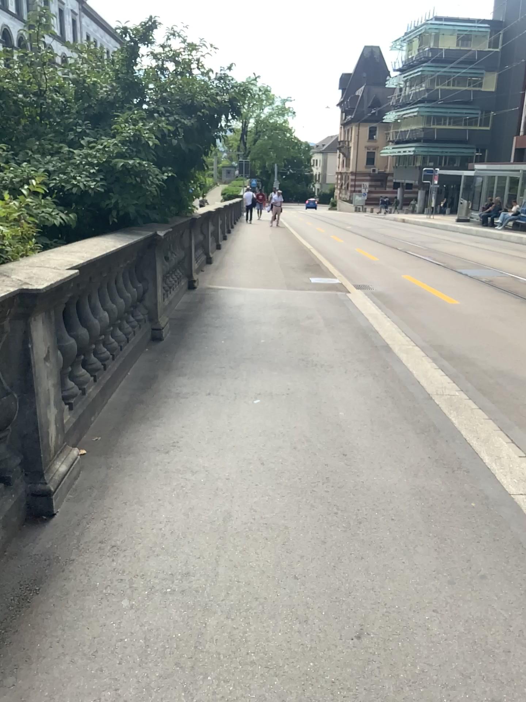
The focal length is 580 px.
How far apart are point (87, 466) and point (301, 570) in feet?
4.36

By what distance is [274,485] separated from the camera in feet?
9.91

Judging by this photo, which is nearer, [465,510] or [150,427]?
[465,510]

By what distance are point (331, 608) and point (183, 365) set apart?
3.03 m

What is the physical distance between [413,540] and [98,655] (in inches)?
55.2

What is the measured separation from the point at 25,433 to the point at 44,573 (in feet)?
1.86

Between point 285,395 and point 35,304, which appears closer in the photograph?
point 35,304

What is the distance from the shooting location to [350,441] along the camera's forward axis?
11.8 feet

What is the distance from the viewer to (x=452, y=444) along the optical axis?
3.65m

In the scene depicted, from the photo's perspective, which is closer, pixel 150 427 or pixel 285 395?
pixel 150 427

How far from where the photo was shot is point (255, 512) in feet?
9.03

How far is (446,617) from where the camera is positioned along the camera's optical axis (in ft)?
6.93

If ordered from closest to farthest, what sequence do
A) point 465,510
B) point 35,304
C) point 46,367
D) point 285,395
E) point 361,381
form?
point 35,304 < point 46,367 < point 465,510 < point 285,395 < point 361,381

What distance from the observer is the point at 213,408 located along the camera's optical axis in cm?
401

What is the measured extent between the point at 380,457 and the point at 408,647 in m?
1.50

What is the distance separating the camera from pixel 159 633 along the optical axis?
1.97 m

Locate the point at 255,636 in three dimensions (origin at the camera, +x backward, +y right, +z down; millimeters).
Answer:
(-1963, -24, 986)

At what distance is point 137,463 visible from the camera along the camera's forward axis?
317 cm

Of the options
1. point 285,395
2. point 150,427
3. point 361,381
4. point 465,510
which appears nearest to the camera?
point 465,510

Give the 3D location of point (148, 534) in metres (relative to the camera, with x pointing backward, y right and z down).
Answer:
(-2.53, -0.49, 0.83)

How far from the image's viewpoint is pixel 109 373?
391cm

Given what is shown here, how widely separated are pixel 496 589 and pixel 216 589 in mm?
1086

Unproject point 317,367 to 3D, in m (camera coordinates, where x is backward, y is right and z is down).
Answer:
(-4.85, 0.46, 0.20)
